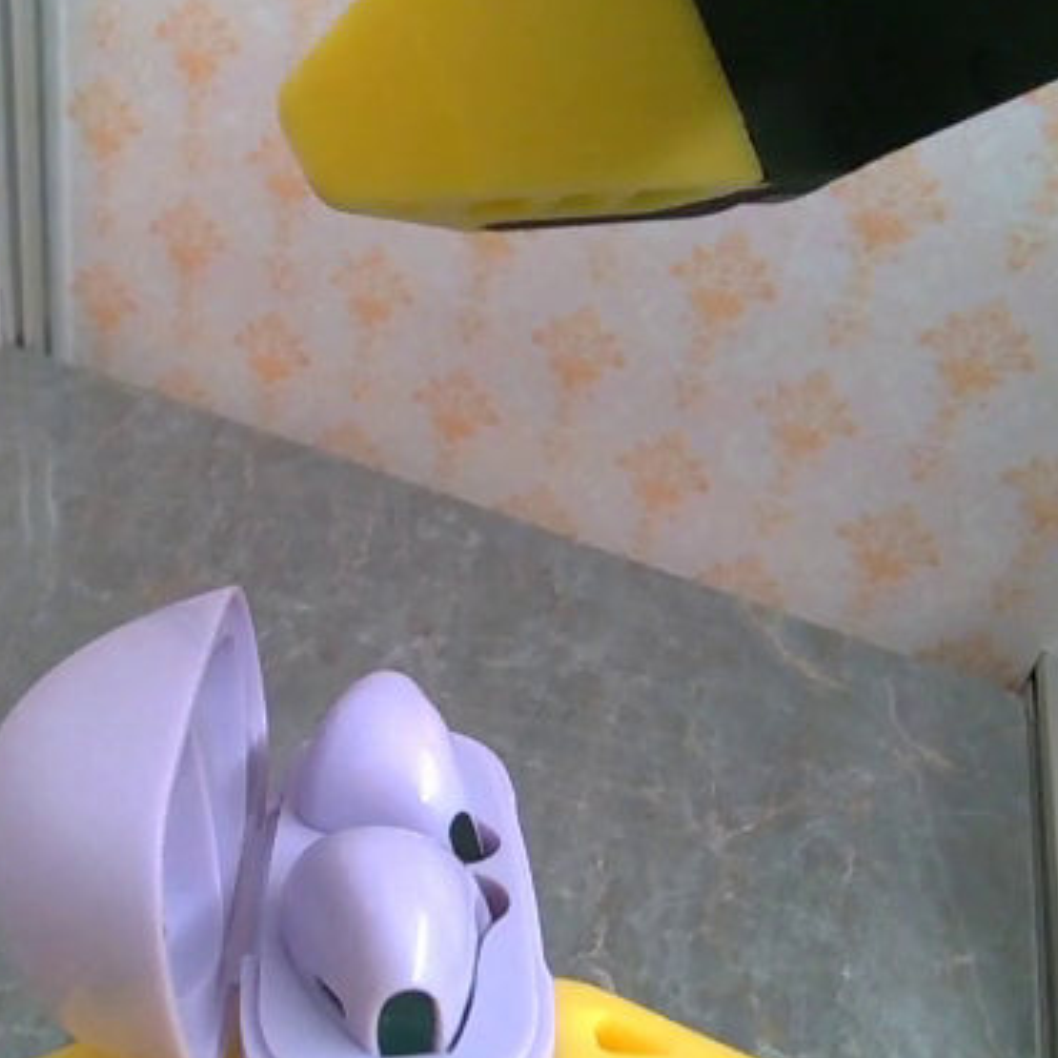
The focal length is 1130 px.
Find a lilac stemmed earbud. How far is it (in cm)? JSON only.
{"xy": [384, 916], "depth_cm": 6.6}
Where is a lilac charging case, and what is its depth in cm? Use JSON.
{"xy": [138, 847], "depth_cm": 6.1}
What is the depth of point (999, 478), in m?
0.625
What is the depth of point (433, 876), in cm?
6.9
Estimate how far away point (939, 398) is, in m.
0.620
